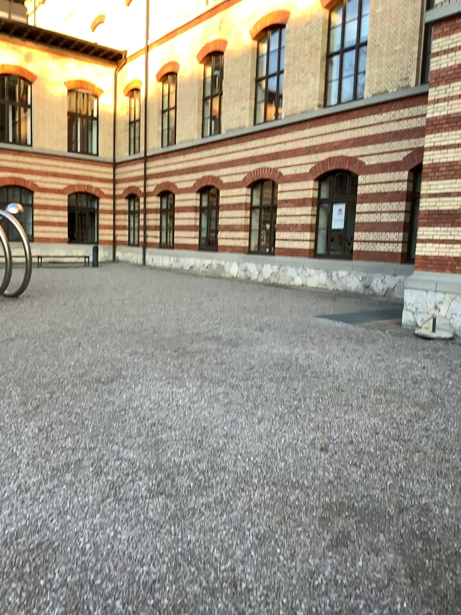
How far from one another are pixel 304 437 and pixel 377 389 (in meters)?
1.24

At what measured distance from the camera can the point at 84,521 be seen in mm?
2752

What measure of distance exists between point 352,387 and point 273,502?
2.14 meters

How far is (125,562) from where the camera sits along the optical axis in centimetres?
243

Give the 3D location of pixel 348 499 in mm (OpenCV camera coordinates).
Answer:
(708, 1187, 3041)

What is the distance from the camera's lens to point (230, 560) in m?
2.47

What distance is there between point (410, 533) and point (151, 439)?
1940mm

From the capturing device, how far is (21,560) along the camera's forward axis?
243 centimetres

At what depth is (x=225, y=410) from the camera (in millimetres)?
4395

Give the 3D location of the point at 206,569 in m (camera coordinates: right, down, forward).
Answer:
(-0.11, 1.27, 2.40)

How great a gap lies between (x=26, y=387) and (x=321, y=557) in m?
3.23

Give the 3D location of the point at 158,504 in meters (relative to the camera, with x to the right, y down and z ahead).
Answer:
(-0.41, 1.18, 2.94)

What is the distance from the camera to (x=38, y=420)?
405 centimetres

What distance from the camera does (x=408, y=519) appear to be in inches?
112

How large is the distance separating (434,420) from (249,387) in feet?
5.45

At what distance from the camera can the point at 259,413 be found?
14.3 feet

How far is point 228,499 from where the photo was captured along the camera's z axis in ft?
9.90
